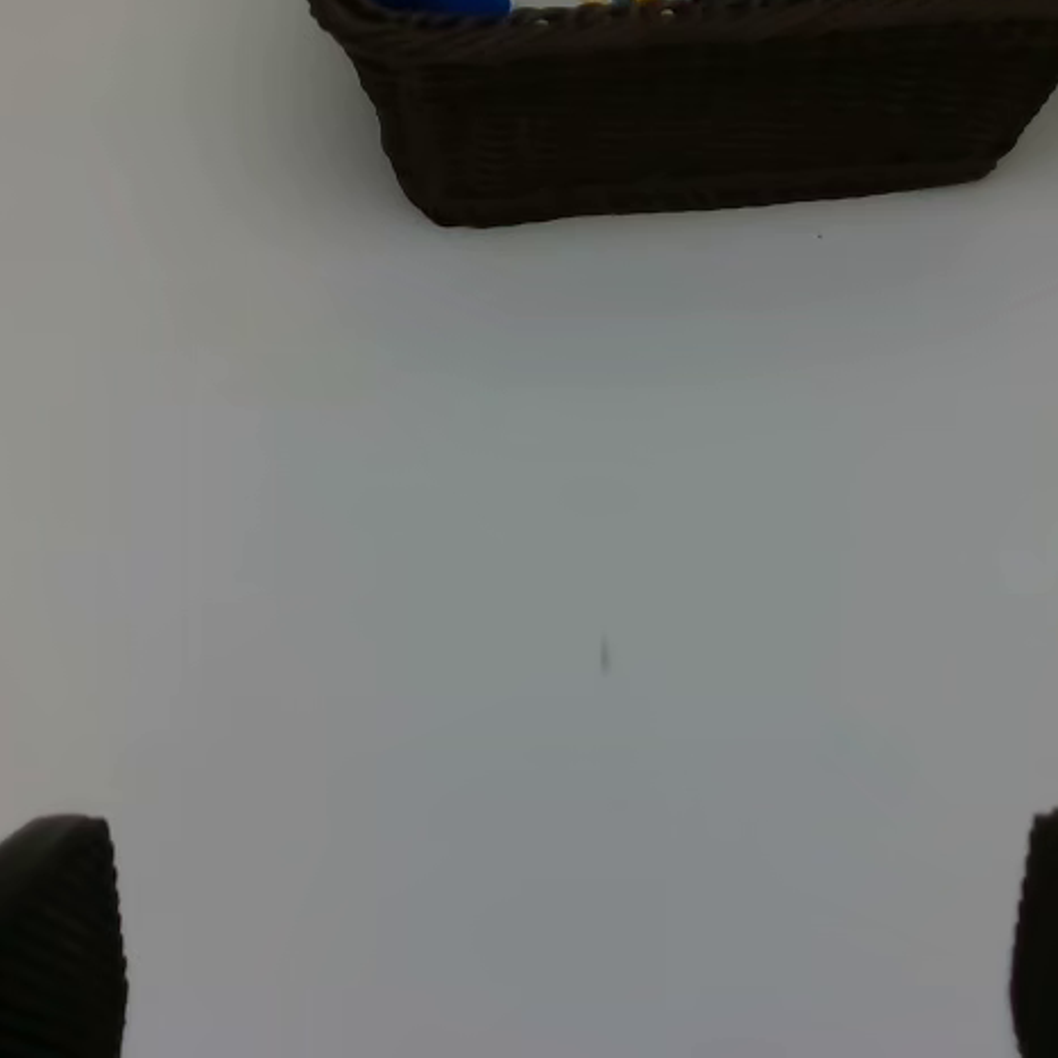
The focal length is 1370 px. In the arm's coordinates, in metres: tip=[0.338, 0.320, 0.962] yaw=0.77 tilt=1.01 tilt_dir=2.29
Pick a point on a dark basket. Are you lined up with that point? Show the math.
Dark basket: at (703, 118)
Where the gripper would land if lowered vertically: below the picture
Gap right in the picture: about 0.075 m
Gap up in the picture: about 0.345 m
Picture right, in the arm's axes = (cos(yaw), sin(yaw)) = (cos(0.77), sin(0.77)) = (0.718, 0.696)
Picture up, in the arm's axes = (-sin(yaw), cos(yaw)) = (-0.696, 0.718)
Move = gap right * picture right + gap up * picture up = 0.075 * (0.718, 0.696) + 0.345 * (-0.696, 0.718) = (-0.186, 0.300) m
New position = tip + move = (0.338, 0.320) + (-0.186, 0.300) = (0.152, 0.620) m
Distance to move = sqrt((-0.186)^2 + 0.300^2) = 0.353 m
Lined up (within 0.02 m)? 0.353 >= 0.02, so no
